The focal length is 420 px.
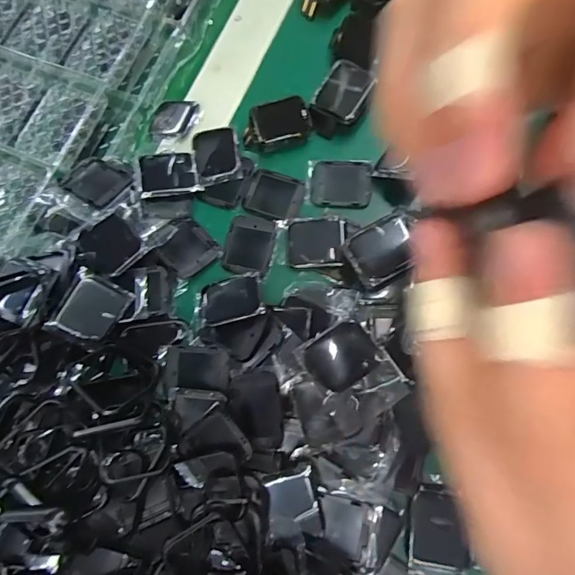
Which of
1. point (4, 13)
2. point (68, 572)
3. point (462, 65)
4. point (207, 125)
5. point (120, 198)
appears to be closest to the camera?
point (462, 65)

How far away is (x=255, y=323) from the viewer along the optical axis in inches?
10.06

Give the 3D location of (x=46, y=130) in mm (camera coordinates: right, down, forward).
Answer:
(-175, -114, 303)

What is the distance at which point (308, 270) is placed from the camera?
271 millimetres

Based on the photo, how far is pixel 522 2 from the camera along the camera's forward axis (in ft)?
0.29

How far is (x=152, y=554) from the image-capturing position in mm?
217

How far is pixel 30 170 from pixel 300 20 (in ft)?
0.75

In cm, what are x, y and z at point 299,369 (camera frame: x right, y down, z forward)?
(0.7, 4.7, 23.7)

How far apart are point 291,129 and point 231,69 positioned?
84 mm

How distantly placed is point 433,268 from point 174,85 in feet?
0.98

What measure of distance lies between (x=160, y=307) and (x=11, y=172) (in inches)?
6.03

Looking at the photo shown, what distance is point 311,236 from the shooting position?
27.1 cm

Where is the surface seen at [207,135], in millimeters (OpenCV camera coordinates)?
(-57, -109, 300)

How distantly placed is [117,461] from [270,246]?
0.518 ft

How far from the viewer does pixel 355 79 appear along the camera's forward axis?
0.28 meters

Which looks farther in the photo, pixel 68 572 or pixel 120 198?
pixel 120 198

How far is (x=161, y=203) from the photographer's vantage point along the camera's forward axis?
0.28 m

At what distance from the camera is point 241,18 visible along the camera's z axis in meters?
0.33

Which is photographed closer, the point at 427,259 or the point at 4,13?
the point at 427,259

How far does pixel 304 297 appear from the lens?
26.2 centimetres

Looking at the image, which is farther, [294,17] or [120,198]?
[294,17]

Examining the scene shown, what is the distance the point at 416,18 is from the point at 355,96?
19.8 cm

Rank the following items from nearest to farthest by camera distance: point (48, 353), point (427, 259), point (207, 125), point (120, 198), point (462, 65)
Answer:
1. point (462, 65)
2. point (427, 259)
3. point (48, 353)
4. point (120, 198)
5. point (207, 125)
